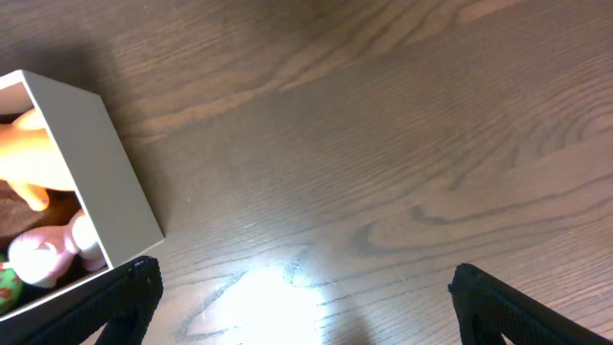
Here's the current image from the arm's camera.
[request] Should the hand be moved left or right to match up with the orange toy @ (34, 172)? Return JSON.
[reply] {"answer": "left"}
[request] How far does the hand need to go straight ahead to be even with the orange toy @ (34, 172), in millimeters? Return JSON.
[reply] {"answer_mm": 193}
